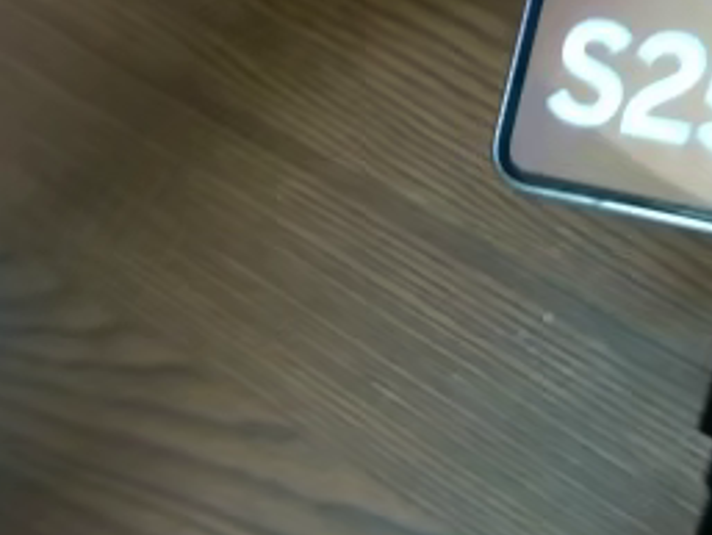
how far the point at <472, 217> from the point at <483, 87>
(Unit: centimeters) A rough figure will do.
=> 5 cm
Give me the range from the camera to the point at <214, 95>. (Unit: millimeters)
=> 368 mm
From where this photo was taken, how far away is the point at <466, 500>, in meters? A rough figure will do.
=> 0.30 m
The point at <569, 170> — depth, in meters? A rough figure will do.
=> 0.10 m
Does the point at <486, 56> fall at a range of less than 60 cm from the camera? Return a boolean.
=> true
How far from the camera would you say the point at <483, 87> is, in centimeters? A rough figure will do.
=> 33 cm
